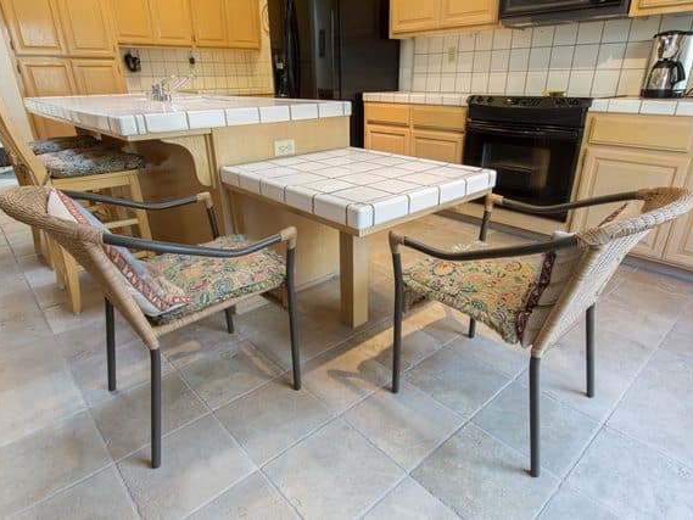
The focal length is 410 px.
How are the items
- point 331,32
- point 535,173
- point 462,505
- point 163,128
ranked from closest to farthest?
point 462,505 < point 163,128 < point 535,173 < point 331,32

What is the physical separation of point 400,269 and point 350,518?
27.2 inches

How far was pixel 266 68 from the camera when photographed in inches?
203

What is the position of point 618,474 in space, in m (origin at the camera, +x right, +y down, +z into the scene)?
(0.76, 0.60, 1.16)

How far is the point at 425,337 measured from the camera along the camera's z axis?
178cm

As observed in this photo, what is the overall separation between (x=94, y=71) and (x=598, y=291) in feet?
14.5

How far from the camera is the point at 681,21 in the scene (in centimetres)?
238

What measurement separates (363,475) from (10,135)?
1.93m

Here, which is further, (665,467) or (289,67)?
(289,67)

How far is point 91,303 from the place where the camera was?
205 centimetres

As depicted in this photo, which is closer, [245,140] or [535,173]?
[245,140]

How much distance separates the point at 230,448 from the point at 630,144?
2.47 metres

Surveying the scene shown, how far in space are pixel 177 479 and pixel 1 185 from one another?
15.7ft

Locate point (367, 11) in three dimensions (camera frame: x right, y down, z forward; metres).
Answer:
(0.17, -2.04, 3.40)

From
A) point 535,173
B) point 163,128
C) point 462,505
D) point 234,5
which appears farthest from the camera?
point 234,5

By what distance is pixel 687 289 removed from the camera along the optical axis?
2.20 meters

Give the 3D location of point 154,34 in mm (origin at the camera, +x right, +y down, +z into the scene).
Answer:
(-1867, -2184, 4020)

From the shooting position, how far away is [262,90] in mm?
5170

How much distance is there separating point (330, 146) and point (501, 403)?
1351 millimetres

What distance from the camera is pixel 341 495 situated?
111 cm

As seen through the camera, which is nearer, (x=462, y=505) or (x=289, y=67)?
(x=462, y=505)

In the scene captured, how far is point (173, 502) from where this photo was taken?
1.09 m

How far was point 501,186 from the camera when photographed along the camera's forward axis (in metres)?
2.92
